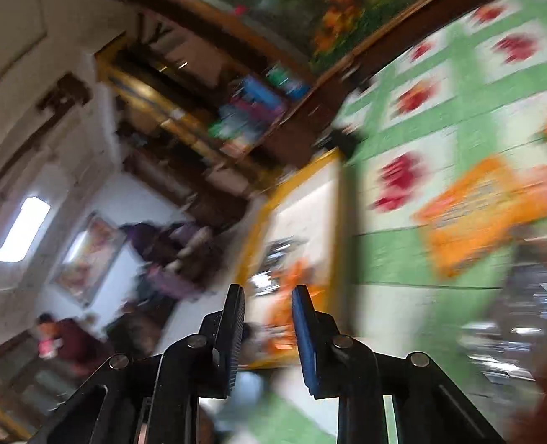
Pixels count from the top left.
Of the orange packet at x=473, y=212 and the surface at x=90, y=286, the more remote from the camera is the surface at x=90, y=286.
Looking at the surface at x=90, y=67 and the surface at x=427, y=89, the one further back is the surface at x=90, y=67.
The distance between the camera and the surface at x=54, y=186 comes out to 2.9 metres.
